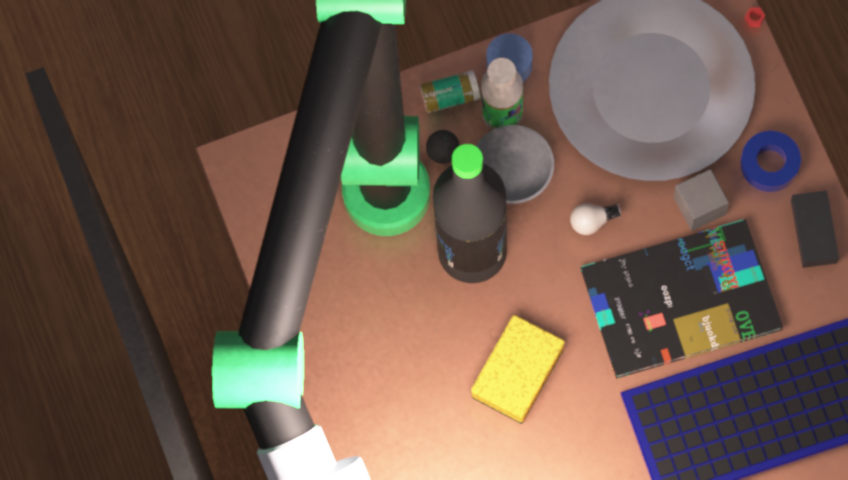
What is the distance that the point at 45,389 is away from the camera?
12.442ft

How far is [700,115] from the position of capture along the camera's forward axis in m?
3.19

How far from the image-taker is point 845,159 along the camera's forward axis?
3853 mm

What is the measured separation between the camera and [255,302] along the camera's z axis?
2.71 meters

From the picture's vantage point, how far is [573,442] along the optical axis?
3.09 m

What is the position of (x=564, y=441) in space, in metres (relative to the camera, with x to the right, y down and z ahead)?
(0.150, 0.215, 3.090)

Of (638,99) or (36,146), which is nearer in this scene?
(638,99)

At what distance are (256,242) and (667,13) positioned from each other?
1.722 ft

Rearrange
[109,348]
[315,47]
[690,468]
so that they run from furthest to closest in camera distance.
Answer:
[109,348], [690,468], [315,47]

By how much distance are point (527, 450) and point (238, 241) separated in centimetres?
39.4

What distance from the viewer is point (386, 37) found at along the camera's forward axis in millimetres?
2747

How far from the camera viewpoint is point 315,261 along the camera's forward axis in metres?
2.71

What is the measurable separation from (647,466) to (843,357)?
9.52 inches

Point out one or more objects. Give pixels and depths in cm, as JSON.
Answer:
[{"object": "ball", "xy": [442, 146], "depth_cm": 315.9}]

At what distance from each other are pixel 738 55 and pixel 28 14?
3.839 ft

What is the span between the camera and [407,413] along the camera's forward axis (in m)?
3.11

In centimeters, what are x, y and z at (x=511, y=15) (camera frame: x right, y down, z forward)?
(11.9, -30.5, 393.3)

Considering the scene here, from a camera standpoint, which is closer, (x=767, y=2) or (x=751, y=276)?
(x=751, y=276)
